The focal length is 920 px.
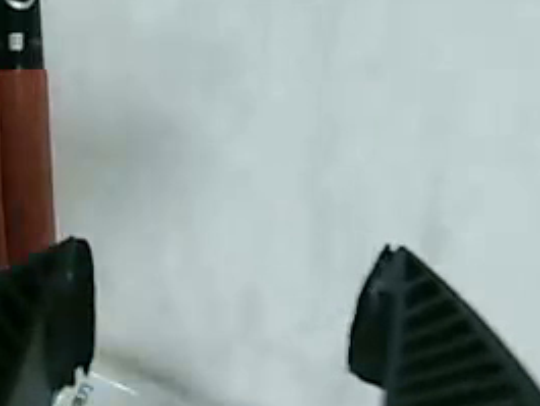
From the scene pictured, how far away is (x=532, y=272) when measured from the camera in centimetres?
18.0

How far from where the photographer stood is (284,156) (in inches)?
6.63

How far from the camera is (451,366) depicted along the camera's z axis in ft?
0.359

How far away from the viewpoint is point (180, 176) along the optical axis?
16.5 cm

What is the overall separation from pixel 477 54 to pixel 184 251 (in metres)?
0.066

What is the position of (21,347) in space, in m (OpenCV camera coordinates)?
(-0.031, 0.018, 0.112)

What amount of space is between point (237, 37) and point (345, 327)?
0.056m

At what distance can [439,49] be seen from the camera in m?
0.174

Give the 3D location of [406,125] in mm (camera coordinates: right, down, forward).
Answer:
(25, -14, 173)

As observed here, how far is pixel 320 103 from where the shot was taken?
0.557 ft

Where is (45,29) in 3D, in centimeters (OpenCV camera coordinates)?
(-3.9, -3.1, 15.8)

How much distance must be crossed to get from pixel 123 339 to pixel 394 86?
0.222 feet

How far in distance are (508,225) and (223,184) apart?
0.054 meters

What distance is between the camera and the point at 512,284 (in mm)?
179

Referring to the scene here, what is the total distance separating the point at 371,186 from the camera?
17.2 cm

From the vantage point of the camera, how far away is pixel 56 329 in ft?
0.407

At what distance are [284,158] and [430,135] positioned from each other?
0.028 meters
